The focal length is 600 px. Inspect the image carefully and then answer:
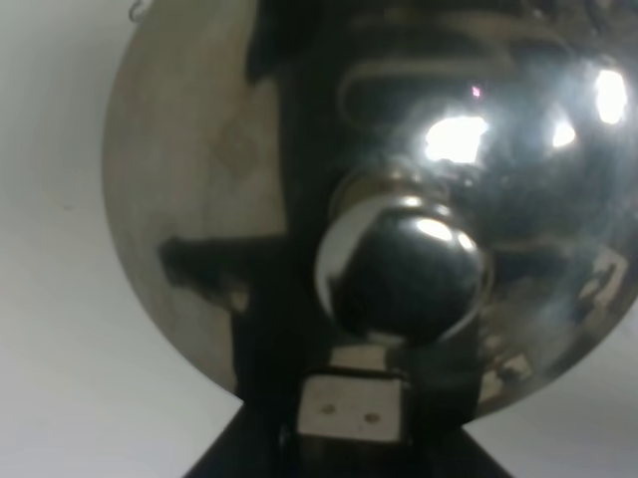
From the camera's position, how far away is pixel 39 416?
1.054ft

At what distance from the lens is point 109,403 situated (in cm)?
31.0

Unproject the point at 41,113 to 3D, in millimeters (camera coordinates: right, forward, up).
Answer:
(-129, 287, 58)

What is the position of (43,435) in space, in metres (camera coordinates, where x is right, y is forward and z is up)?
(-0.144, 0.323, -0.106)

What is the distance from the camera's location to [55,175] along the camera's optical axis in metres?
0.294

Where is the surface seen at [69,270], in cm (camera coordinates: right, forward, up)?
(-12.2, 30.0, -1.7)

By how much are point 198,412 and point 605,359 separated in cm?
18.8

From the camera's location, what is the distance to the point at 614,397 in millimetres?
273

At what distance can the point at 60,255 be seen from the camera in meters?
0.300

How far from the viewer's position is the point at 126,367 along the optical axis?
0.303 m

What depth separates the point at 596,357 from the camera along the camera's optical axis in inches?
10.66

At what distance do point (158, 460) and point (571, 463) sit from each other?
201mm

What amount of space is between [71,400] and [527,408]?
226mm

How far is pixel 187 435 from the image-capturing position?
0.300 m

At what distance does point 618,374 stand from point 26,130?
0.295 meters

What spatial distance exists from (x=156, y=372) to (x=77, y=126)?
12.2 cm

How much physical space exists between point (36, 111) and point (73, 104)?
22 millimetres

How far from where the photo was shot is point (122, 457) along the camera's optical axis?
314mm
